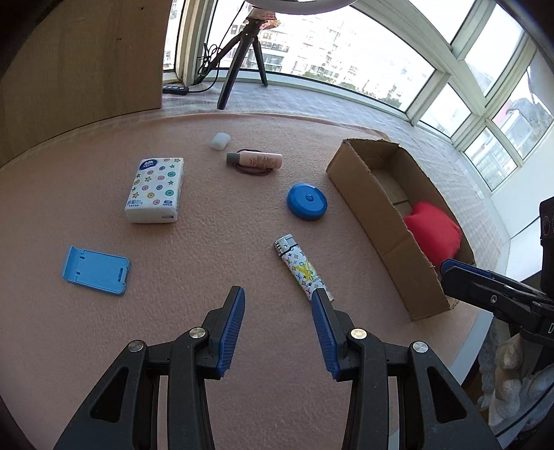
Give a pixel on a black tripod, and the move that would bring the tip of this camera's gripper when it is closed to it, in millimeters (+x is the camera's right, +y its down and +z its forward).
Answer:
[239, 55], offset (-70, -361, 148)

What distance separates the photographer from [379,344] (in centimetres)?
6.9

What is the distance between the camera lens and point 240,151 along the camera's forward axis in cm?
27.3

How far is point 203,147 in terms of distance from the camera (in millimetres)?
265

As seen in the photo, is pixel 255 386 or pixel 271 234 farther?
pixel 271 234

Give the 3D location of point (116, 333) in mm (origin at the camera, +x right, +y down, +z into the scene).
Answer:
(-141, 85, 132)

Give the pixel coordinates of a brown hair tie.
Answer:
(253, 171)

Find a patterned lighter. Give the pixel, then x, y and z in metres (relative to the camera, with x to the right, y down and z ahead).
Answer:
(303, 268), at (0.025, 0.032, 0.206)

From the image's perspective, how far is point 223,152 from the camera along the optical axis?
270 mm

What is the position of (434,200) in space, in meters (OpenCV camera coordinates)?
(0.276, -0.064, 0.300)

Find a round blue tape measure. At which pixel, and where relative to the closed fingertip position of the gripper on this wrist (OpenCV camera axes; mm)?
(307,201), offset (35, -75, 117)

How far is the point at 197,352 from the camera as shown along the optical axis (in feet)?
0.225

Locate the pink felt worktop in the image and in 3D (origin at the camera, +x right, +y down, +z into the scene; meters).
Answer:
[194,249], at (-0.081, 0.013, 0.194)

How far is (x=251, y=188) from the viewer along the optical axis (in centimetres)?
25.1

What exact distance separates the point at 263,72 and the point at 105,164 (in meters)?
0.389

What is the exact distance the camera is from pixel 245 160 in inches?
10.01

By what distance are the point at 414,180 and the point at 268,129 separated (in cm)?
27.8

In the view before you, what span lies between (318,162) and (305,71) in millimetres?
395

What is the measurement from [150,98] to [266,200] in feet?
0.964

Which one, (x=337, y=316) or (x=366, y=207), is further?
(x=366, y=207)

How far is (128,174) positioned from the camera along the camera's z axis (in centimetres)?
21.0

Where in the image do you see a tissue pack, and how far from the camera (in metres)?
(155, 189), 0.180 metres

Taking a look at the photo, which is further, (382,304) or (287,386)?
(382,304)
